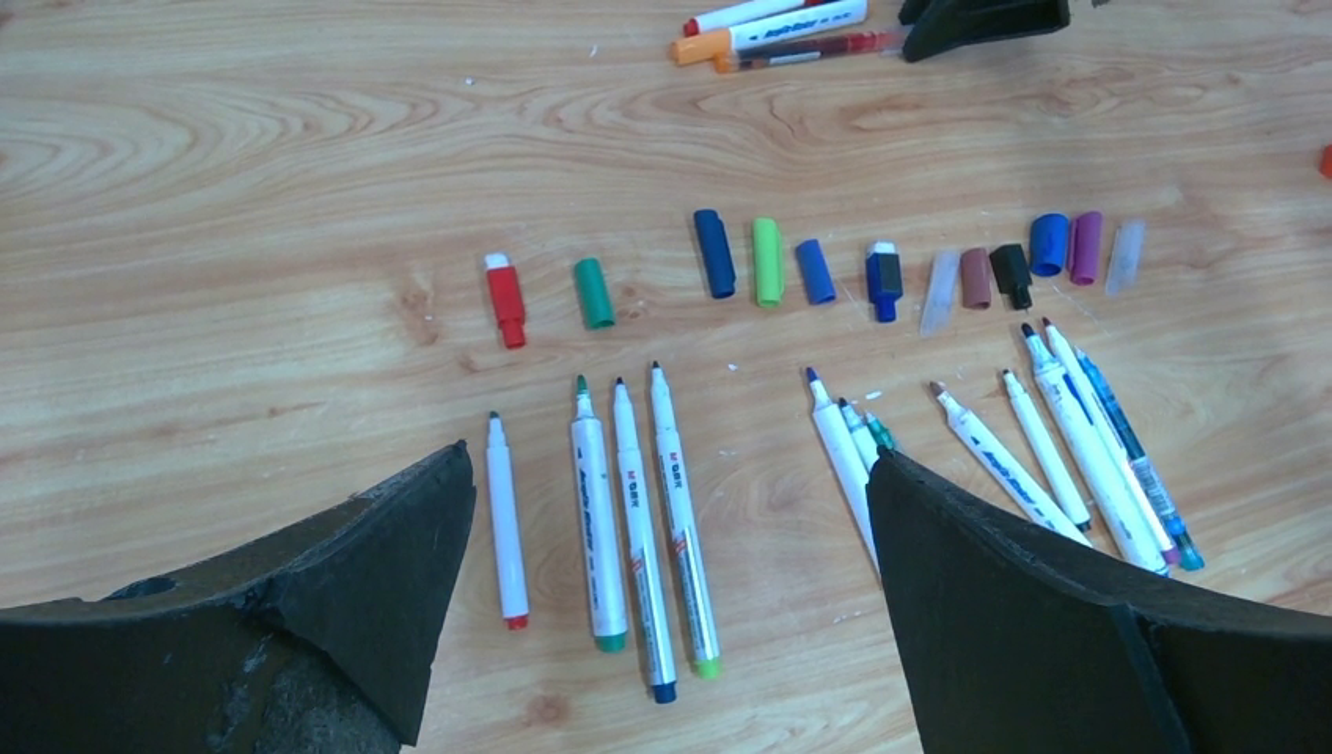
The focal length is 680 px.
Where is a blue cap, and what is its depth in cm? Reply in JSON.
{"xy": [820, 291], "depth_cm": 32.3}
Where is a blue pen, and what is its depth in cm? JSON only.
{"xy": [1191, 558], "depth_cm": 33.1}
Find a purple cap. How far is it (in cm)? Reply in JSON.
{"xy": [1084, 266], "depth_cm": 36.0}
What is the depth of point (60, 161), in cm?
27.2
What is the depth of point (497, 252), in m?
0.30
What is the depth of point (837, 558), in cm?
30.0
